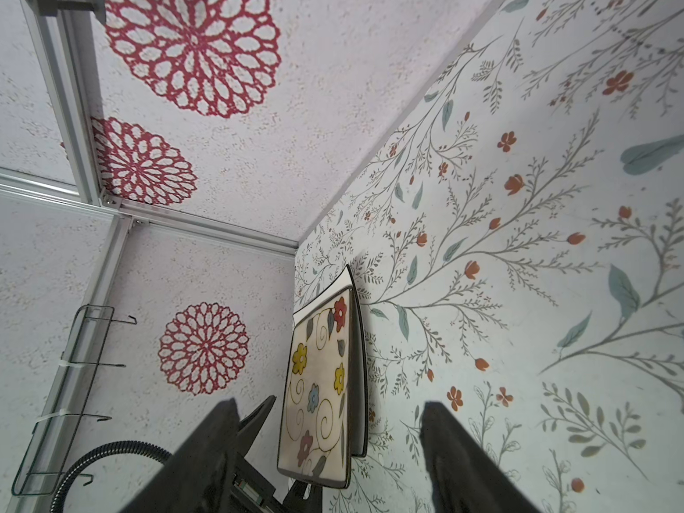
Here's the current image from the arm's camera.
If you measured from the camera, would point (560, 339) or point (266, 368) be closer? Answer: point (560, 339)
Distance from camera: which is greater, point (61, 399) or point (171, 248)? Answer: point (171, 248)
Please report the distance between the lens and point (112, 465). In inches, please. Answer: 17.9
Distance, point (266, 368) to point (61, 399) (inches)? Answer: 13.1
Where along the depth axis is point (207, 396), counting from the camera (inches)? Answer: 22.1
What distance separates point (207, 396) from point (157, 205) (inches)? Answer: 15.0
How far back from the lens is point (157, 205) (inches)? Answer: 23.9
